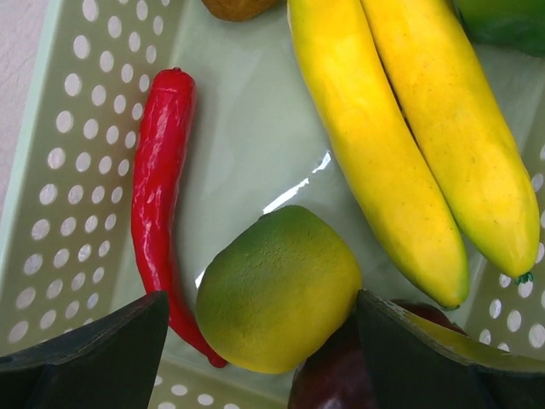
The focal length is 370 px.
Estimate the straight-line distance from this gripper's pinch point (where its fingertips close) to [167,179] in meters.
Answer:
0.079

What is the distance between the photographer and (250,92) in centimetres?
20.0

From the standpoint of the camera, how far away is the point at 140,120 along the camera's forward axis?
7.56 inches

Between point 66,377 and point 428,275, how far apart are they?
12.7 cm

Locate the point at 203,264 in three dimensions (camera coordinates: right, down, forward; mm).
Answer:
(-39, 34, 208)

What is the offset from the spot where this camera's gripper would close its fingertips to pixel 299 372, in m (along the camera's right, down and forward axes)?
(0.016, 0.034, 0.012)

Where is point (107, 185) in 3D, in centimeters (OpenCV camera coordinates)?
(-8.2, -0.9, 18.1)

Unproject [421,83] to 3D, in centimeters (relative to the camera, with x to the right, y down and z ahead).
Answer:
(6.3, -5.1, 15.6)

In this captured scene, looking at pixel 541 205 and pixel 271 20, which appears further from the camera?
pixel 271 20

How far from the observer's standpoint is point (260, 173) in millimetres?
202

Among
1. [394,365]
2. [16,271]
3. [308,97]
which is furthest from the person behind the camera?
[308,97]

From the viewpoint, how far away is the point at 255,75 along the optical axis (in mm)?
200

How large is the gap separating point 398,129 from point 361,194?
32mm

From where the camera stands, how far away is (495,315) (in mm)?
167

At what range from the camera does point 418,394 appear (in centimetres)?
8.8

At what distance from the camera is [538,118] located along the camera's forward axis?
0.176 metres

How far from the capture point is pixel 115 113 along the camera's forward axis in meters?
0.171

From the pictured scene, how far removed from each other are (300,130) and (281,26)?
56 millimetres

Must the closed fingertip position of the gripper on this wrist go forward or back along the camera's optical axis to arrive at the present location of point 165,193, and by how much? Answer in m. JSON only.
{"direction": "forward", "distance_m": 0.039}

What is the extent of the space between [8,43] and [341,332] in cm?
25.5

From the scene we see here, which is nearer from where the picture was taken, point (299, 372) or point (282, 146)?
point (299, 372)

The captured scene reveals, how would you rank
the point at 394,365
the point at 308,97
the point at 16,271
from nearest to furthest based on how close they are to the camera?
the point at 394,365, the point at 16,271, the point at 308,97

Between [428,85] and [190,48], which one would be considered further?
[190,48]

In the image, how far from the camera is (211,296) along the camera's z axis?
0.145m

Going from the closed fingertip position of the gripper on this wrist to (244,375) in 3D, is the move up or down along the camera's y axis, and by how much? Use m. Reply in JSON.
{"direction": "down", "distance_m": 0.058}

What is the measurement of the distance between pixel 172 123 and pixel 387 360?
0.140 meters

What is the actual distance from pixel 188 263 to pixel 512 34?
0.610ft
